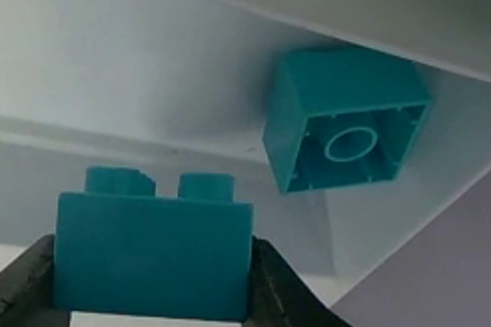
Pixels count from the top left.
Is the teal-blue lego at (136, 252) closer to the image's left edge than to its right edge? Return JSON.
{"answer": "yes"}

Suppose the teal-blue lego at (136, 252) moved straight down the image without any sideways drift. Would it end up in the right half of the frame? Return JSON.
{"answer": "no"}

